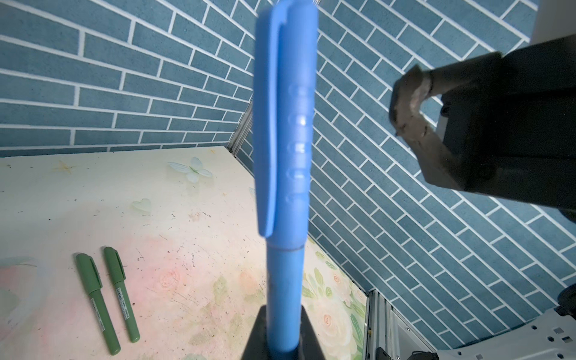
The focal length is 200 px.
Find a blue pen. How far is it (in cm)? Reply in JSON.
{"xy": [286, 25], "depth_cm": 4.6}
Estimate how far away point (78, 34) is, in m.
0.294
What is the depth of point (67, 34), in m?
0.286
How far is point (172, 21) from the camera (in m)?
0.370
